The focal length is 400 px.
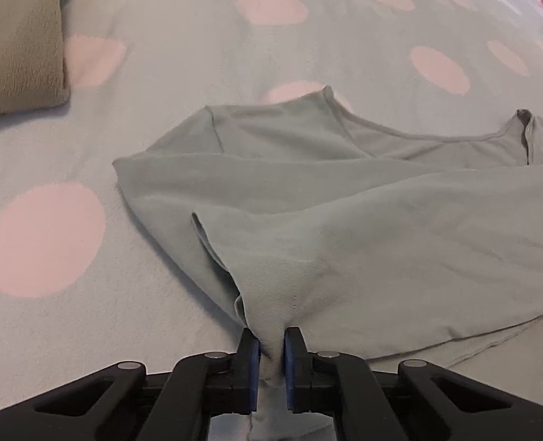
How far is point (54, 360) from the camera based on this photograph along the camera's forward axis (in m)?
0.167

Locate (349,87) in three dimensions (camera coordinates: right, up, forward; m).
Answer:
(0.064, 0.111, 0.314)

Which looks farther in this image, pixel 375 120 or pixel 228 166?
pixel 375 120

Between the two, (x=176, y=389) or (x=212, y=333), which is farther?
(x=212, y=333)

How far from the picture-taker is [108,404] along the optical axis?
71 millimetres

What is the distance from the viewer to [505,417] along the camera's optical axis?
0.061 m

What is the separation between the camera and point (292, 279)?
0.595 ft

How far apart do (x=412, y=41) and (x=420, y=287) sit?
0.304 metres

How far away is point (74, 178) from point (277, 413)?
0.175m

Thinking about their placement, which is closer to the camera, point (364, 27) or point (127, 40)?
point (127, 40)

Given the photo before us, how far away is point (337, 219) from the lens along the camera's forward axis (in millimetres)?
216

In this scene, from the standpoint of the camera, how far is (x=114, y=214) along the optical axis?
0.212 meters

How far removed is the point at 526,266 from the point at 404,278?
0.114 meters

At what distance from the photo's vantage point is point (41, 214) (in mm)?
203

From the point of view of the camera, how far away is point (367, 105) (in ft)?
1.006

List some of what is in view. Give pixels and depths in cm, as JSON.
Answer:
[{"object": "spotted bedspread", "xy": [219, 47], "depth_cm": 30.8}]

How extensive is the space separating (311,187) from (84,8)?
28.3 centimetres

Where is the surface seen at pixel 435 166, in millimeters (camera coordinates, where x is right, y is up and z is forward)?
(124, 42, 283)
